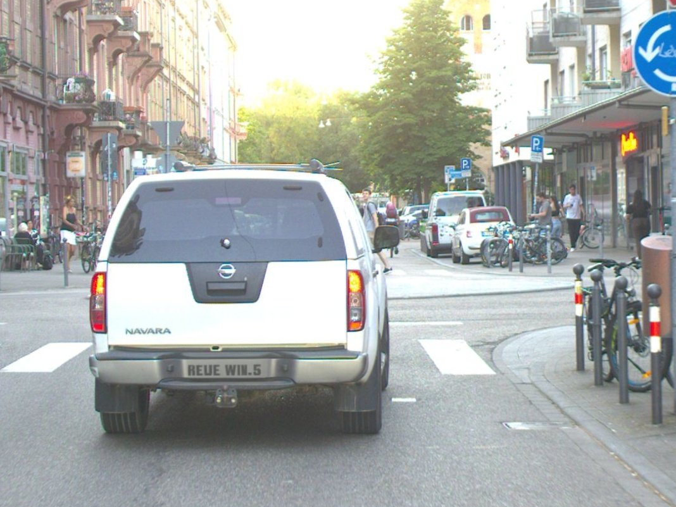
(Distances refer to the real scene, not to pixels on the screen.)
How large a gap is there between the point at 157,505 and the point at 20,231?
129 feet

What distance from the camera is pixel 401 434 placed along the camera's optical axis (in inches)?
572

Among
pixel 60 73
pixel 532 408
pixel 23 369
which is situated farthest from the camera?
pixel 60 73

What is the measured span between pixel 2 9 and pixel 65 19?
11.8 meters

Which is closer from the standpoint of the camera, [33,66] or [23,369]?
[23,369]

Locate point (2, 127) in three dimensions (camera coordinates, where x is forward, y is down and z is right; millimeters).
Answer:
(50438, -2906, -7780)

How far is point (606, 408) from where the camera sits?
51.8 ft

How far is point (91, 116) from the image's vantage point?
207ft

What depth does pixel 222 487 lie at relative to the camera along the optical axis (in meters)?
11.7

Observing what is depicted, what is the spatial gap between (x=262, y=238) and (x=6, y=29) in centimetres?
3724

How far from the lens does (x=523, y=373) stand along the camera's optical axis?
1939 centimetres

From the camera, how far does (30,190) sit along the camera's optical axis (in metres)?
53.5

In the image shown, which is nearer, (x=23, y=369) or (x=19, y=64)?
(x=23, y=369)

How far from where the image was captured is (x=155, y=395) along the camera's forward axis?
14.2 m

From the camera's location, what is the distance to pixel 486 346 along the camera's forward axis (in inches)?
884

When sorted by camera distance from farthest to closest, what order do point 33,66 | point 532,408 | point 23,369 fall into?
point 33,66, point 23,369, point 532,408

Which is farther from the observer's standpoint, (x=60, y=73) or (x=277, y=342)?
(x=60, y=73)

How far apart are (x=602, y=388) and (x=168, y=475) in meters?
6.00

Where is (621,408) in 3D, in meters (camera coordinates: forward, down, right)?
(15.68, 1.12, 2.05)

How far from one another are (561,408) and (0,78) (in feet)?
116

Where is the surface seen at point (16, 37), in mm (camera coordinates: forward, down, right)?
(49860, -4927, -7380)

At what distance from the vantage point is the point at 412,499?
11.3 m

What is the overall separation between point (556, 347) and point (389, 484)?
1031 cm
